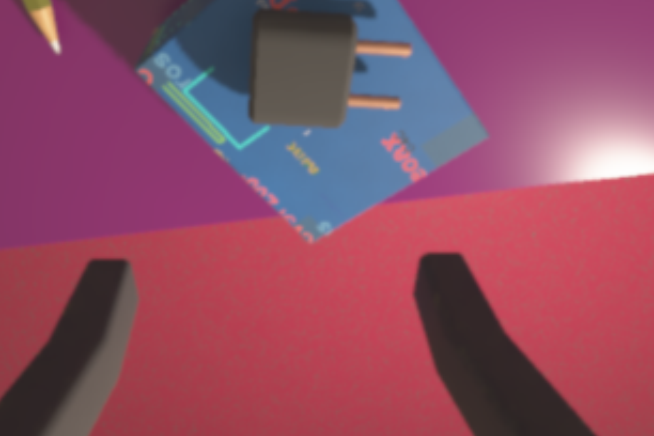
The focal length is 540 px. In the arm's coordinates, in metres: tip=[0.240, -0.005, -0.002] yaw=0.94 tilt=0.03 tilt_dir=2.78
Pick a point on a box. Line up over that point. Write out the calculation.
Box: at (308, 157)
Where the gripper would land: (274, 124)
Error right in the image ≈ 0.013 m
Error up in the image ≈ -0.023 m
Image right, in the arm's axes = (cos(yaw), sin(yaw)) = (cos(0.94), sin(0.94)) = (0.590, 0.808)
Image up, in the arm's axes = (-sin(yaw), cos(yaw)) = (-0.808, 0.590)
Move = error right * image right + error up * image up = 0.013 * (0.590, 0.808) + (-0.023) * (-0.808, 0.590) = (0.026, -0.003) m
New position = tip + move = (0.240, -0.005) + (0.026, -0.003) = (0.266, -0.008) m
Distance to move = sqrt(0.026^2 + (-0.003)^2) = 0.026 m
Lined up to begin with (within 0.02 m)? 0.026 >= 0.02, so no
